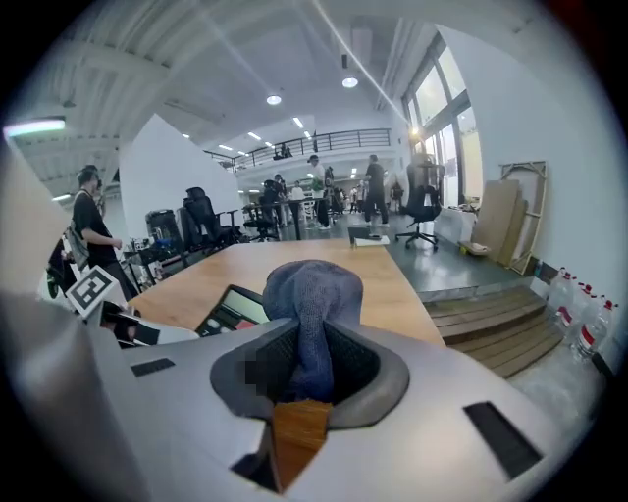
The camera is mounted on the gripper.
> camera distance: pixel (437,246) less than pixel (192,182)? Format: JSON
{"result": true}
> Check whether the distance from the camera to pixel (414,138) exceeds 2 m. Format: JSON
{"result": true}
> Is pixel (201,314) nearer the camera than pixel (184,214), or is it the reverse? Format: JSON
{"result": "pixel (201,314)"}
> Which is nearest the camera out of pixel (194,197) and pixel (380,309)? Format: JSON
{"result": "pixel (380,309)"}
